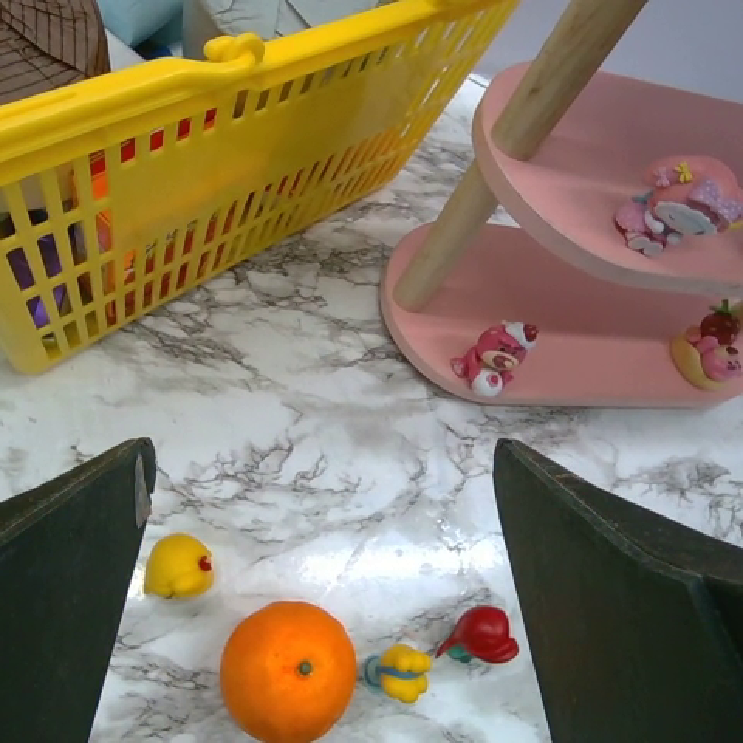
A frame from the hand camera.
From the camera's view, to which side is the gripper displaced from the red toy near (479,635), left or right? -> Left.
Which side of the yellow toy near (180,568), left or right from the camera's view, can a gripper come in from sideways with no risk of bumping the red toy near (479,635)? -> Left.
Suppose something hits the yellow toy near (180,568) on the side next to the marble. Does the yellow toy near (180,568) move left or right in the image? -> Left.
